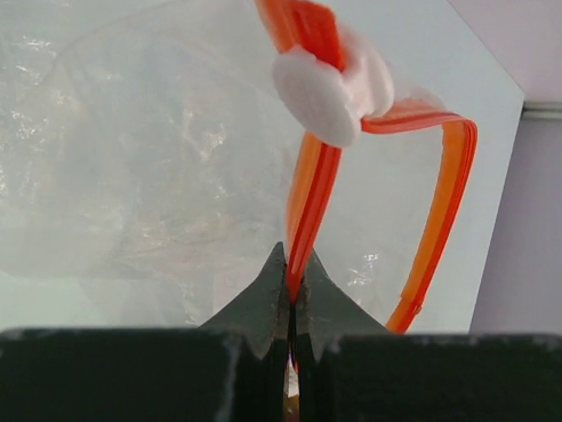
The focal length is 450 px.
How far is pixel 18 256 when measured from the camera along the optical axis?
0.914ft

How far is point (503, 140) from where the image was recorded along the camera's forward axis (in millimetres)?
812

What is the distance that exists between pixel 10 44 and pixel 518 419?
0.992ft

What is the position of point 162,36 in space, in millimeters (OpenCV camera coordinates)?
(-84, -124, 315)

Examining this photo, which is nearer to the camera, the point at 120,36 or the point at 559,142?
the point at 120,36

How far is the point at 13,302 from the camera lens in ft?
0.93

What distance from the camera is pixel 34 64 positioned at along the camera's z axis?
0.26 meters

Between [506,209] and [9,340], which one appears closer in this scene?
[9,340]

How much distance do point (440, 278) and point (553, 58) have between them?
1.322ft

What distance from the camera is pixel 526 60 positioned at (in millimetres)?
724

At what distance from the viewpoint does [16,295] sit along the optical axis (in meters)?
0.28

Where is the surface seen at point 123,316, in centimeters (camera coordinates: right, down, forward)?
(-11.6, 7.7, 33.5)

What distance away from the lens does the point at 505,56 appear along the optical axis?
0.73m

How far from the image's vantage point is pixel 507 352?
3.3 centimetres

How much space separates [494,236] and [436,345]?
100.1cm

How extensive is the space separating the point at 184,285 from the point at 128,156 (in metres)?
0.11

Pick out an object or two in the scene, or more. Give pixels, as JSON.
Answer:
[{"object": "zip strip", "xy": [312, 184]}]

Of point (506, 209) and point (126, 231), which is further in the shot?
point (506, 209)
